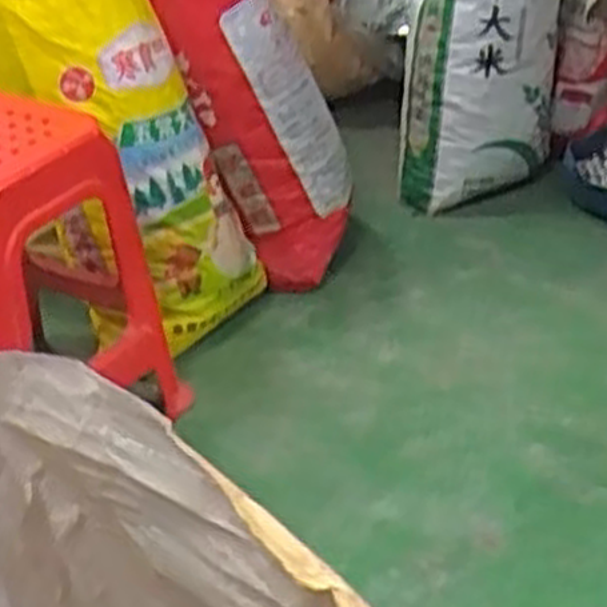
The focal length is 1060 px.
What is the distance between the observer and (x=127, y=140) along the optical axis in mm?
1623

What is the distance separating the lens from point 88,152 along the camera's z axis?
4.564 ft

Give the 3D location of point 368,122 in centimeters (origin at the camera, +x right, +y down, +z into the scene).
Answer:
(17.0, -47.3, 275.8)

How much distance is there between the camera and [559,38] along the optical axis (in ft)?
7.12

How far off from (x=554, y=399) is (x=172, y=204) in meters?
0.68

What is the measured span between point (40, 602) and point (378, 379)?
1148 mm

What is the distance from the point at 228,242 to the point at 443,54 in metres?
0.65

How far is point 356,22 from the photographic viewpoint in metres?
2.76

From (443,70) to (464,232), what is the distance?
0.34m

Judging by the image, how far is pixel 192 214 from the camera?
1.70 metres

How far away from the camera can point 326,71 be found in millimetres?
2480

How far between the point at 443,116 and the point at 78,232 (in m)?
0.81

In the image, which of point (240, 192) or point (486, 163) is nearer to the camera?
point (240, 192)

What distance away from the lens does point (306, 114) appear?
1878mm

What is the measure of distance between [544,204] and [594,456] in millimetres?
774

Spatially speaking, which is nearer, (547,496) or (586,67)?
(547,496)

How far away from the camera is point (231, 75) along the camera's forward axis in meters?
1.89

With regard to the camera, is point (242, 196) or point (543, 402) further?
point (242, 196)

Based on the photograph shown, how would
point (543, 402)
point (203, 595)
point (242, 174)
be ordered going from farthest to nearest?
point (242, 174) → point (543, 402) → point (203, 595)

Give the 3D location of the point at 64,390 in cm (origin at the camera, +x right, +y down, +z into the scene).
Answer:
(-11.4, 4.1, 50.1)

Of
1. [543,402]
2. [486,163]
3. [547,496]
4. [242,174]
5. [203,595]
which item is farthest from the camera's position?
[486,163]

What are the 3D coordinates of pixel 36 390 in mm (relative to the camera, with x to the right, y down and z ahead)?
(-130, 42, 514)

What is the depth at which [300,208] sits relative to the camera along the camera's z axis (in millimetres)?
1946
